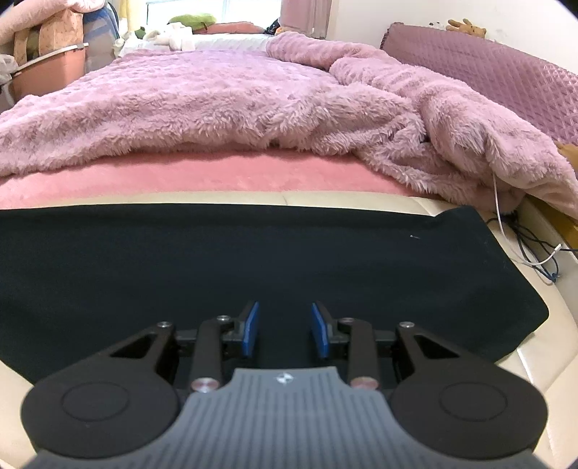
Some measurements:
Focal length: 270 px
Input: Can you tell how far the spot at 145,144 is from the camera (centimeters)? A rough figure will do. Just the number.
Output: 32
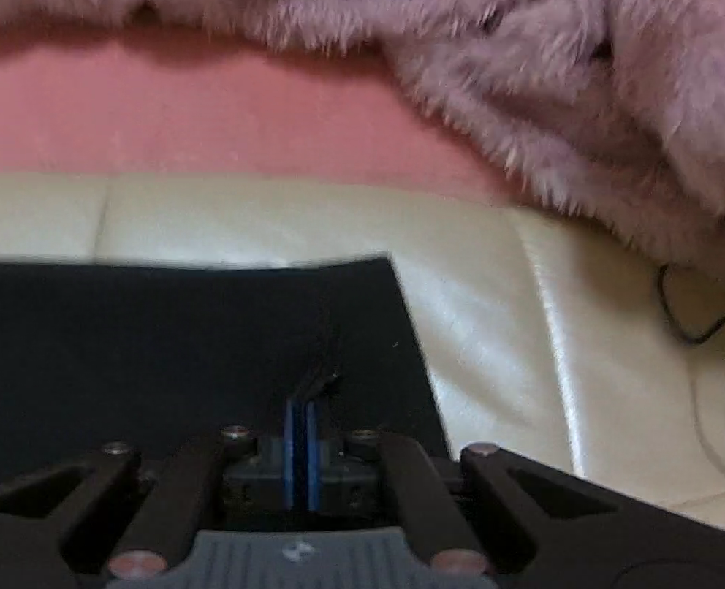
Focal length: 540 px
Input: Can you tell how far the spot at 17,439 is from the camera (centimeters)? A rough figure will do. Just the number.
Output: 15
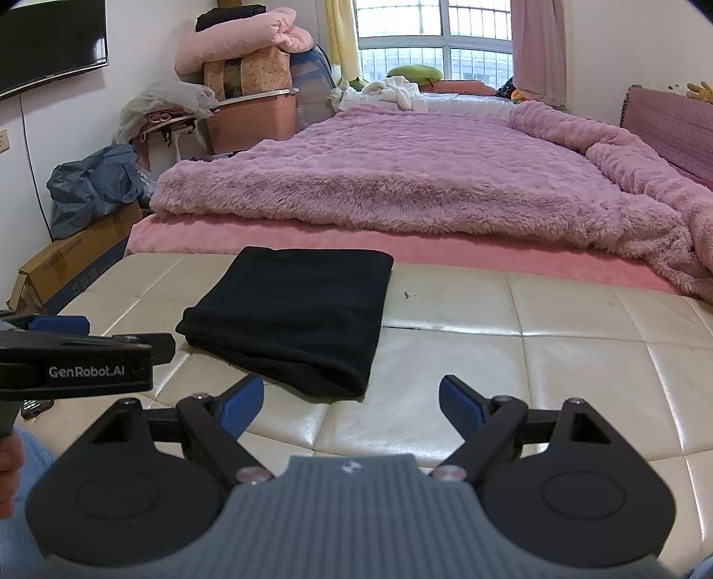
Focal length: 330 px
Input: Can you tell how far the spot at 229,78 is from the camera (centimeters)? A rough figure will do. Just the number.
Output: 152
